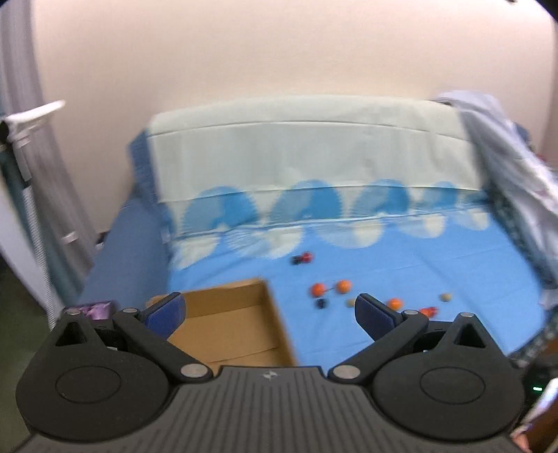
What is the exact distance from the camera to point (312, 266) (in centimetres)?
78.3

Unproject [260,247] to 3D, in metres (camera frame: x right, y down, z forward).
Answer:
(-0.040, 0.048, 0.853)

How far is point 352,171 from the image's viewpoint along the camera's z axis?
33.37 inches

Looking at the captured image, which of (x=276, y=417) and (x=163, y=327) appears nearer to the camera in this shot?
(x=276, y=417)

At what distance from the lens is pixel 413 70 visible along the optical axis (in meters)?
0.782

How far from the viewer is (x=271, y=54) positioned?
29.02 inches

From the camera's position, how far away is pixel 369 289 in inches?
27.77

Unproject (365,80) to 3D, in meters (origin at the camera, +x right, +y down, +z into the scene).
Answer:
(0.352, -0.575, 0.812)

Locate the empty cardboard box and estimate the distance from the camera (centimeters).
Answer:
(241, 324), 61.3 centimeters

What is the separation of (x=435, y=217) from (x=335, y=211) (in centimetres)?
44.6

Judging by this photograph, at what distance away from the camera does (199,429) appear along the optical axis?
3.9 cm

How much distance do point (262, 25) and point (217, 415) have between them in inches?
38.02

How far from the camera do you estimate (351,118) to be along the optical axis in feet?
2.495

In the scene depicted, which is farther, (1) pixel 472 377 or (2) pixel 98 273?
(2) pixel 98 273

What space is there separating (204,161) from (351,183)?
1.635 feet

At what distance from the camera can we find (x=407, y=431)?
0.036 meters

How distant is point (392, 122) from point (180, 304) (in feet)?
2.962

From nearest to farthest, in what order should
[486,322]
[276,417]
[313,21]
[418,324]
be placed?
[276,417] < [418,324] < [486,322] < [313,21]
